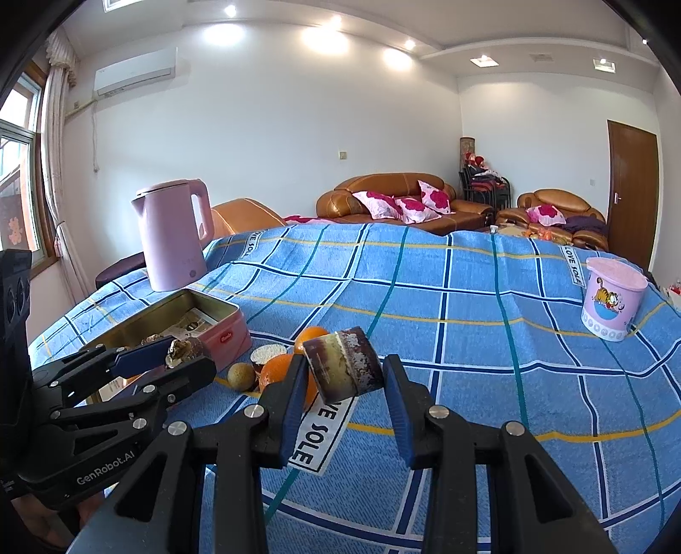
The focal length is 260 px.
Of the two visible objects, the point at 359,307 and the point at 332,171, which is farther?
the point at 332,171

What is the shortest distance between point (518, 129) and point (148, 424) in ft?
15.121

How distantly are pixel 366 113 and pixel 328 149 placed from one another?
74.0cm

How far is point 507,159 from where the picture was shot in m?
3.103

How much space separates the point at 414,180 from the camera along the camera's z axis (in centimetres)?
294.3

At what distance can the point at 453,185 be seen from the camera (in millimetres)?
3717

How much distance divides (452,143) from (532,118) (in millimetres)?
1471

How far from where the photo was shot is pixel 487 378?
198 millimetres

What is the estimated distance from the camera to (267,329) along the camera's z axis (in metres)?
0.304

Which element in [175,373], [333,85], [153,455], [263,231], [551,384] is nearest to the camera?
[153,455]

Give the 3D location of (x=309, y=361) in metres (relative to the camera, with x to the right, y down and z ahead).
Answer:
(-0.015, 0.029, 0.110)

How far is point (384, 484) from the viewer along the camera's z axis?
13.2 centimetres

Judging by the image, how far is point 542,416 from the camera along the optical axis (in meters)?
0.143

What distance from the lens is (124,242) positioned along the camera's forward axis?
5.401 feet

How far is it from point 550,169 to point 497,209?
1.158m

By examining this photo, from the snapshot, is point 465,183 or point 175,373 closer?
point 175,373

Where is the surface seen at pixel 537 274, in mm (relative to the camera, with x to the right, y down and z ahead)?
(302, -30, 325)
